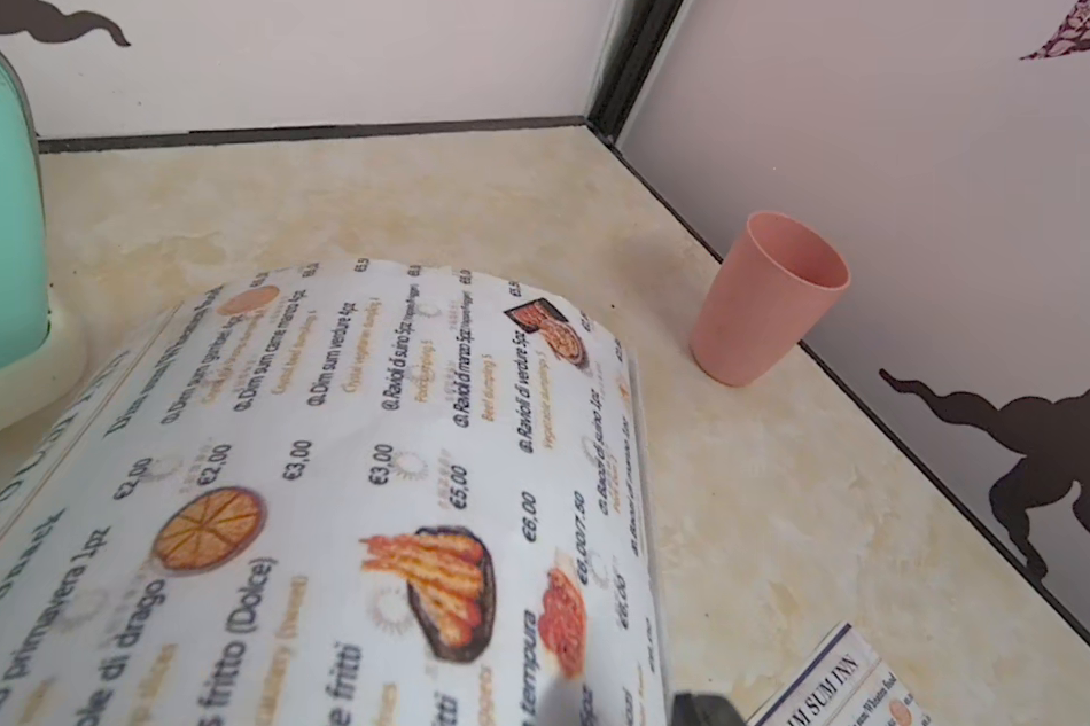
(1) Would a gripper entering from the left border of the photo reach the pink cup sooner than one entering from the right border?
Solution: No.
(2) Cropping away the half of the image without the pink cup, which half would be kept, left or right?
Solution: Right.
